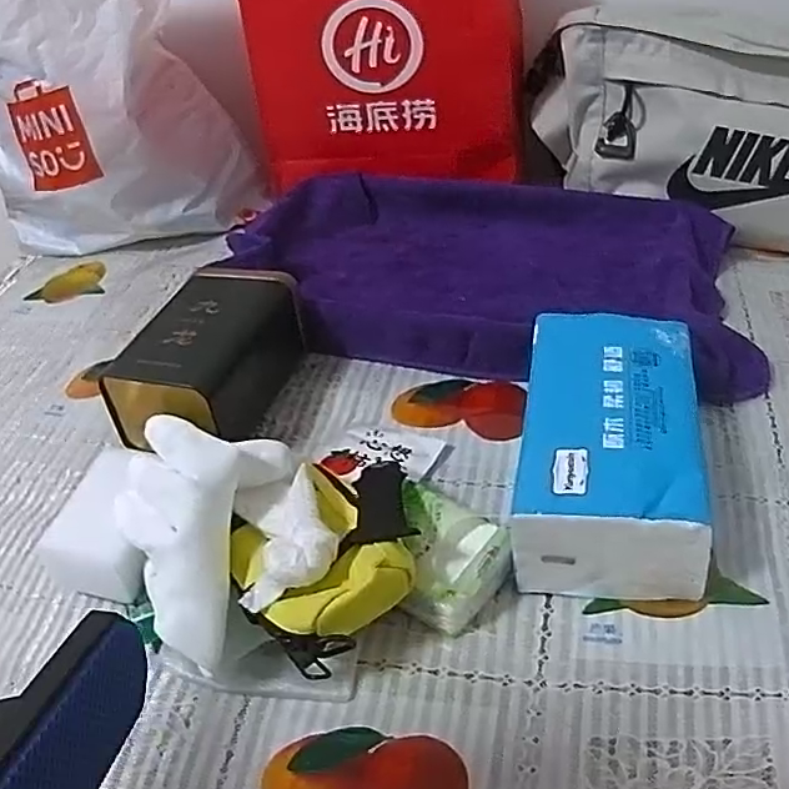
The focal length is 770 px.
Which edge of the photo, left or right, is the blue tissue pack nearer to?
Answer:
Right
Compared with the right side of the image, does the left side show more or less of the blue tissue pack?
Answer:
Less
